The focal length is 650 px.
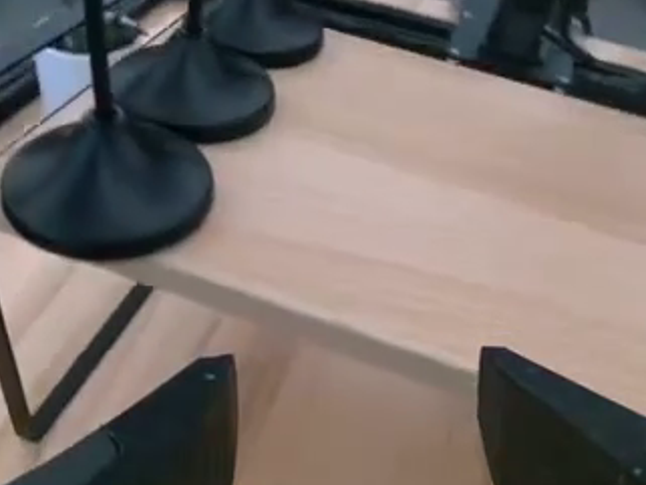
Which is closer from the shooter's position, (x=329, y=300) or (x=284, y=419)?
(x=329, y=300)

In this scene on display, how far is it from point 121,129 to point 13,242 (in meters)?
0.235

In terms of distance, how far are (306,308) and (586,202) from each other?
5.27 inches

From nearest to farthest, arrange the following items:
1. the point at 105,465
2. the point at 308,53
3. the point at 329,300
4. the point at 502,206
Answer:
the point at 105,465 < the point at 329,300 < the point at 502,206 < the point at 308,53

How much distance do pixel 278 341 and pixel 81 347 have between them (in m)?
0.109

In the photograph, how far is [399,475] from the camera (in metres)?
0.321

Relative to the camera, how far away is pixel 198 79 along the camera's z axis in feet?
0.824

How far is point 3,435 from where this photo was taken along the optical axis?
30.3cm

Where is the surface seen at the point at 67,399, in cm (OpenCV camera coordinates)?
(-12.9, 7.9, 32.1)

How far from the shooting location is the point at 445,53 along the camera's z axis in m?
0.667

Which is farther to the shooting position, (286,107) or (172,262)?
(286,107)

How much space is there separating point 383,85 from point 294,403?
168 millimetres

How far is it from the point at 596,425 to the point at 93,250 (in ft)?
0.508

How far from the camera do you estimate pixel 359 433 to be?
1.100 ft

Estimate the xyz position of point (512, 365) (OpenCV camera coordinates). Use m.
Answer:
(0.028, 0.018, 0.098)

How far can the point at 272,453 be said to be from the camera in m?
0.318

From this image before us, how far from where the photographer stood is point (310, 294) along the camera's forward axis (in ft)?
0.652

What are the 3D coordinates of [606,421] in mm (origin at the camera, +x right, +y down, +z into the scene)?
(34, 21, 78)

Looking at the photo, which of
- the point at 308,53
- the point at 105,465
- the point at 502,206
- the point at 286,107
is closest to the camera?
the point at 105,465

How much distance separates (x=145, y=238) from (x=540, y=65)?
56.1cm

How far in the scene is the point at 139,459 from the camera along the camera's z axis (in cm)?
6.5

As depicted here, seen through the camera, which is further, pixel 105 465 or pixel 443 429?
pixel 443 429

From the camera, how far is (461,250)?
227 millimetres
